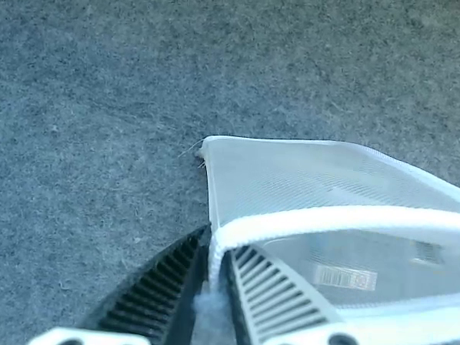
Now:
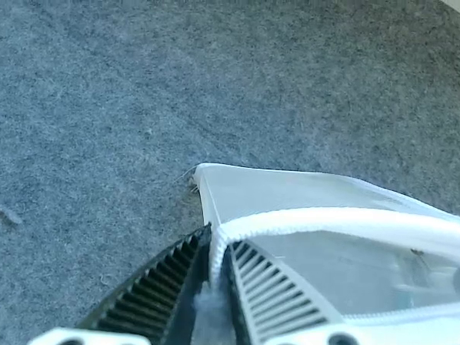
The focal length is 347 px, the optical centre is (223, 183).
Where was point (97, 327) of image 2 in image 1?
on the gripper
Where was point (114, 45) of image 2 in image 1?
out of view
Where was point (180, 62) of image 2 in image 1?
[57, 39]
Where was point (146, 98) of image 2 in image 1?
[37, 92]
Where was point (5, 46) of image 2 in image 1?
out of view
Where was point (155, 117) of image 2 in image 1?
[53, 109]
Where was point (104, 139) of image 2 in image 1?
[11, 151]
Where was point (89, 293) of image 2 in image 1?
[56, 299]
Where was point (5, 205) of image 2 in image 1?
out of view
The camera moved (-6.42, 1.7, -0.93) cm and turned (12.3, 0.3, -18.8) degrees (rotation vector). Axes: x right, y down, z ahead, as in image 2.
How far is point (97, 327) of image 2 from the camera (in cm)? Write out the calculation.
Match in image 1: it moves with the camera, so can't triangulate
Depth by eye ≈ 8.3 cm
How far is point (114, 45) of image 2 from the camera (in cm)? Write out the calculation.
Match in image 1: out of view, so can't triangulate
Depth by eye ≈ 32.1 cm
